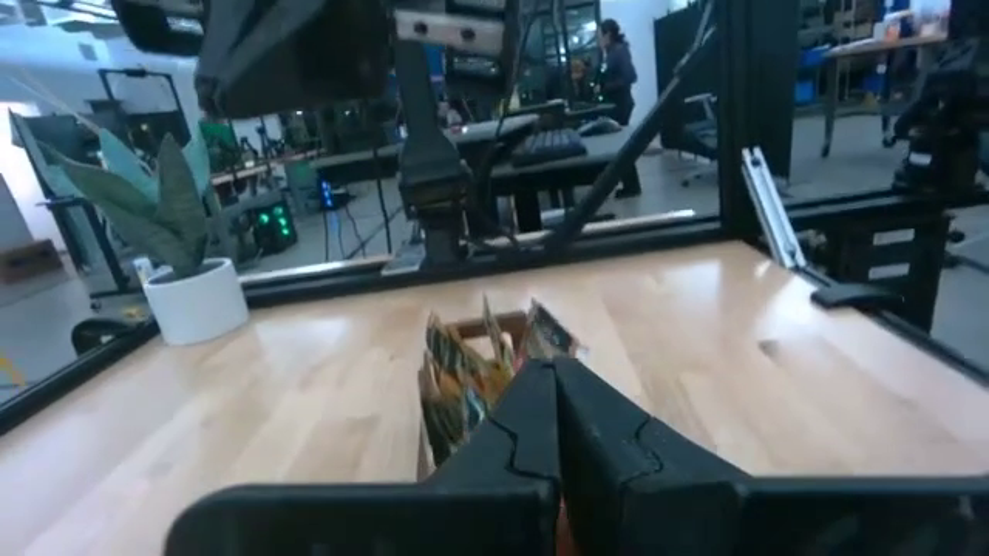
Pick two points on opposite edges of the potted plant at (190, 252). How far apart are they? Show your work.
Physical size ≈ 23.0 cm
Edge pixels: (126, 148), (236, 327)
Size in pixels = √((236 − 126)² + (327 − 148)²) = 210 px
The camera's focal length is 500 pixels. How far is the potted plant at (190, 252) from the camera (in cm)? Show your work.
Distance from the camera = focal length × physical size / size in pixels = 500 × 23.0 / 210 = 54.8 cm
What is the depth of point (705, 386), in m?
0.333
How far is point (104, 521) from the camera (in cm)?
30.0
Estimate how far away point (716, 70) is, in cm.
54.8
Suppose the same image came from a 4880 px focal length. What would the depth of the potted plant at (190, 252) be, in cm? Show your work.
Distance from the camera = focal length × physical size / size in pixels = 4880 × 23.0 / 210 = 534.5 cm
